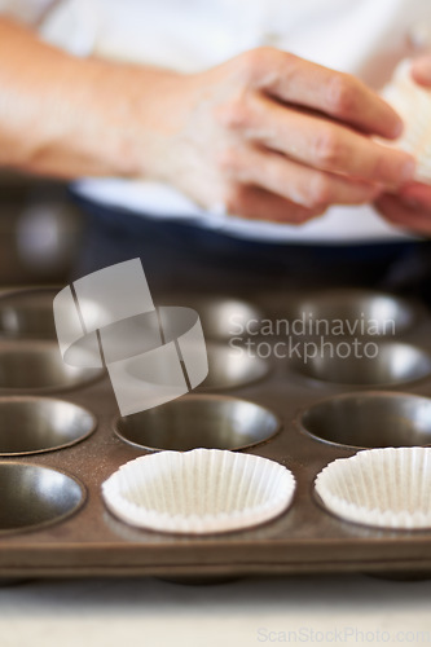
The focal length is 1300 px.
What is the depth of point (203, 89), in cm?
59.1
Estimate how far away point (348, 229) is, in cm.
70.7
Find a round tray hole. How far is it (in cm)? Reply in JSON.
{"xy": [199, 425], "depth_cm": 57.2}
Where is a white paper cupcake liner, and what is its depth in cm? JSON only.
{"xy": [198, 491], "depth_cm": 51.3}
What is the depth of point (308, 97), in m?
0.56
